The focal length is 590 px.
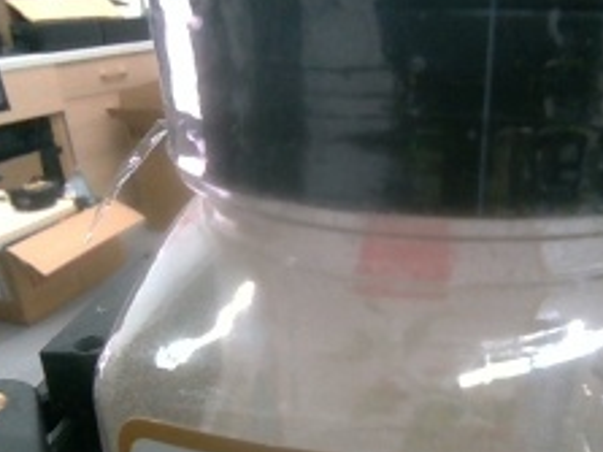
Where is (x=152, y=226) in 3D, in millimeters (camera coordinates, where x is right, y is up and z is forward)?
(-710, -4, 2937)

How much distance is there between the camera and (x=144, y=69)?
2.92m

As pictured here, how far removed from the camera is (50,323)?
2164 mm

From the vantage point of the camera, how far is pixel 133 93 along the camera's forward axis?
2837mm

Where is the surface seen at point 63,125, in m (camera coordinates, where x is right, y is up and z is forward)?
(-0.993, 0.418, 2.609)

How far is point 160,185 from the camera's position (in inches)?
111.18

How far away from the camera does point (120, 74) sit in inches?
111.01

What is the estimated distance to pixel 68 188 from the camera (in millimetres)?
2453

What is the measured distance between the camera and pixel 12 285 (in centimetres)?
208.5

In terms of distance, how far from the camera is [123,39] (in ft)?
9.48

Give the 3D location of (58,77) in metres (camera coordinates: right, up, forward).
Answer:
(-1.002, 0.615, 2.585)

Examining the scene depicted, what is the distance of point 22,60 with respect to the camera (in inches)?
97.05
